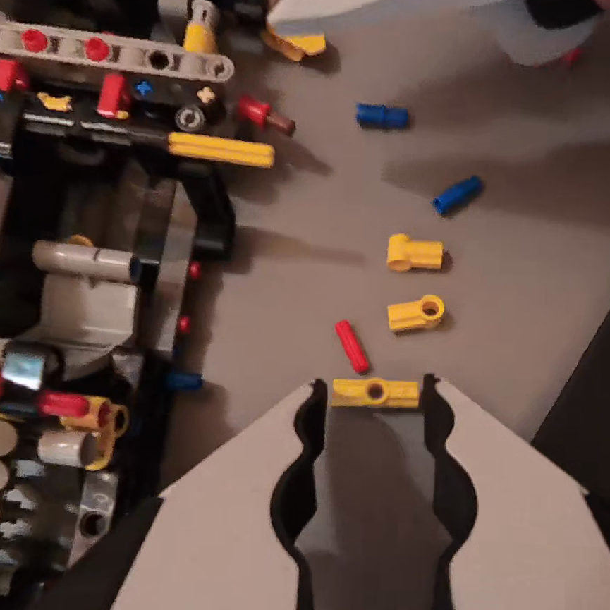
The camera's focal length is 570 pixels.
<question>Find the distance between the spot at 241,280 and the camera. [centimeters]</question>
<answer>17.8cm.</answer>
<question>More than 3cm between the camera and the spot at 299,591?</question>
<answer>Yep.</answer>
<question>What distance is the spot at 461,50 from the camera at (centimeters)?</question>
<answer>20.2cm.</answer>
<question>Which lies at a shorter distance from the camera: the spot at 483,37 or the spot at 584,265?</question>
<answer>The spot at 584,265.</answer>
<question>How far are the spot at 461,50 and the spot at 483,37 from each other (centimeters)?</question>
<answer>0.9cm.</answer>
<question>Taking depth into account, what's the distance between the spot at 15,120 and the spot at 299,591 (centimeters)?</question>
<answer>12.7cm.</answer>
